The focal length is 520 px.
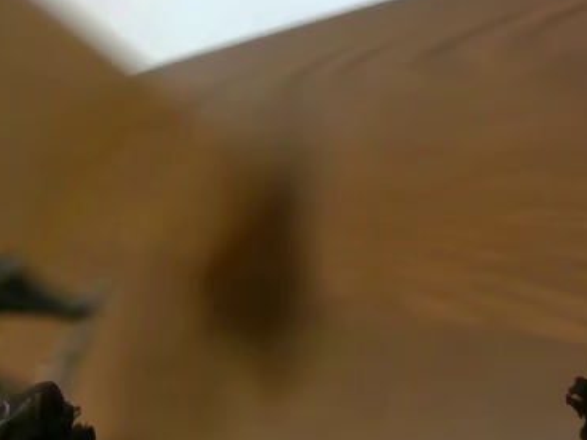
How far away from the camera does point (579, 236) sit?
323 millimetres

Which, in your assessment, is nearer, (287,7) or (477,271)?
(477,271)

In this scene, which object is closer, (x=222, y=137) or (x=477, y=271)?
(x=477, y=271)

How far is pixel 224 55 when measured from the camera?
0.808 m

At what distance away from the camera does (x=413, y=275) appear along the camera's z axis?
392mm

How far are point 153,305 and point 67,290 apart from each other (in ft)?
0.785

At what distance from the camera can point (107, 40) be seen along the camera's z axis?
0.958 m

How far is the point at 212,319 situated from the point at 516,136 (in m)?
0.328

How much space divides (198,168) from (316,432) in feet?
1.332

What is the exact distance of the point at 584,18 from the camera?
0.398 meters

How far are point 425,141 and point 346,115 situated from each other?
11.2cm

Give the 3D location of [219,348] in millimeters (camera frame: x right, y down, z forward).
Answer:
(-70, 123, 498)

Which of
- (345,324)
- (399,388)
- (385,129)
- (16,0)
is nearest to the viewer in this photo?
(399,388)

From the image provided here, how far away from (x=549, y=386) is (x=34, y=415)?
291mm

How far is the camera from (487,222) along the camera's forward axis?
1.219ft

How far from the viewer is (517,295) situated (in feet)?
1.089

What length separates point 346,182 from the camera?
0.489 meters

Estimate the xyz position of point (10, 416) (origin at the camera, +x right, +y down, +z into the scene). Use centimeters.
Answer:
(-4.3, 3.0, 8.0)

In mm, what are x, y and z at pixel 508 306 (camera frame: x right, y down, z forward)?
(140, 57, 333)

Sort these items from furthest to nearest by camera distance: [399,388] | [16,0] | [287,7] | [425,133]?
1. [16,0]
2. [287,7]
3. [425,133]
4. [399,388]

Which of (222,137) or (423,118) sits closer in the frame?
(423,118)

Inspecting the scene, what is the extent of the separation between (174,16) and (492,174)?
60.7 cm

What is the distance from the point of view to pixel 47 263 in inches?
34.33
